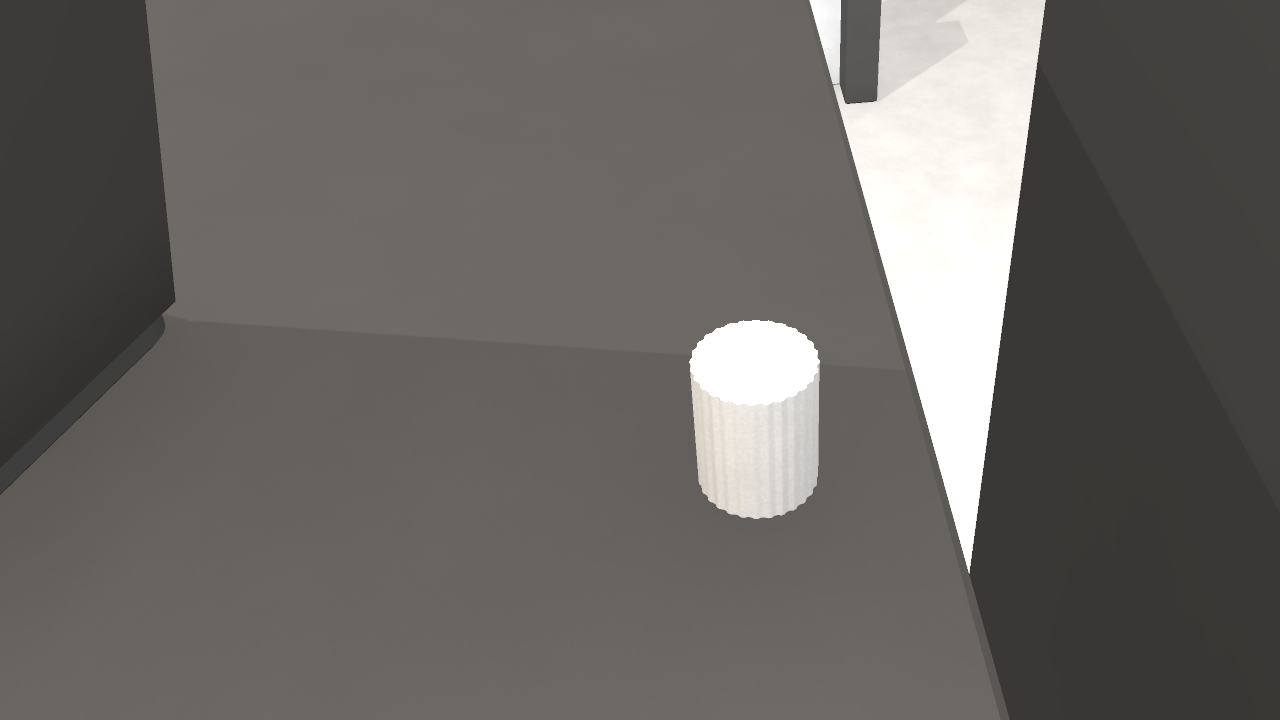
So is the cap at <756, 417> further from the camera than 40 cm, would you say? Answer: no
How far is the spot at pixel <347, 327> from me, looking through this camera? In centimeters, please. Just the number. Answer: 30.8
Distance of the spot at pixel <522, 616> from the lens? In centimeters, please. Just the number. Answer: 23.8
i need the depth for the spot at pixel <121, 125>
In centimeters, please. Just the number. Answer: 25.7
Distance of the spot at pixel <728, 461> from the lens? In centimeters, please. Just the number. Answer: 24.3
